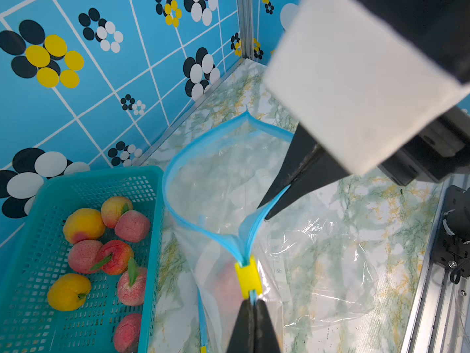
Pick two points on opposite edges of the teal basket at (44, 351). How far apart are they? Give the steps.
Actual size: about 27.6 cm
Edge pixels: (5, 275), (156, 290)
Size in the image = sqrt((156 - 5)^2 + (290 - 275)^2) = 152 px
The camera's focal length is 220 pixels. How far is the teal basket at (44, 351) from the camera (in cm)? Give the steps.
Depth = focal length * actual size / size in the image = 220 * 27.6 / 152 = 39.9 cm
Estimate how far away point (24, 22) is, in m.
0.34
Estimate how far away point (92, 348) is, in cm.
41.7
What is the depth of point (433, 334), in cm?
41.5
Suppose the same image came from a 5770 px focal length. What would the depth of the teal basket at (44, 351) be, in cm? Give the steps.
Depth = focal length * actual size / size in the image = 5770 * 27.6 / 152 = 1047.7 cm
